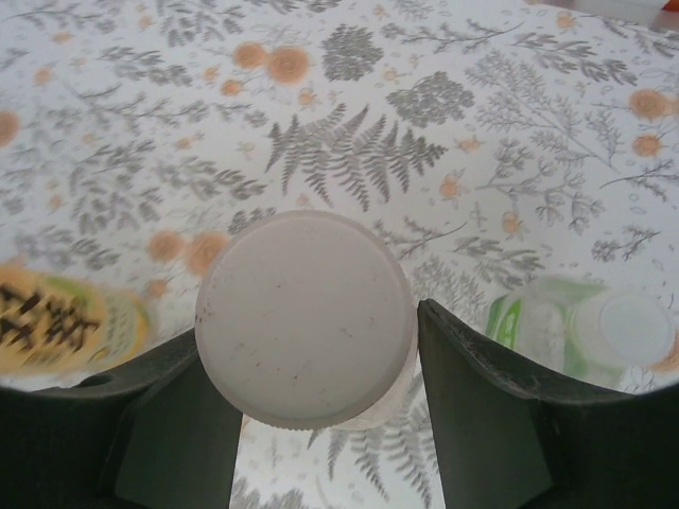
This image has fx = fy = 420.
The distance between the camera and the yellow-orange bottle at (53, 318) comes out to 23.5 centimetres.
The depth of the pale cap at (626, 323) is 17.1 centimetres.
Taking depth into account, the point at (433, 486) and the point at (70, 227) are 37.6 centimetres apart.
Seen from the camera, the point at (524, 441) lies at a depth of 6.1 centimetres.
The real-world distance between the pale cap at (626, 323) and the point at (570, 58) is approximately 29.7 centimetres.
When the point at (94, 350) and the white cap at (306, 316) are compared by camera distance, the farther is the point at (94, 350).
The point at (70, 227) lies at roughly 37.7 centimetres from the camera.
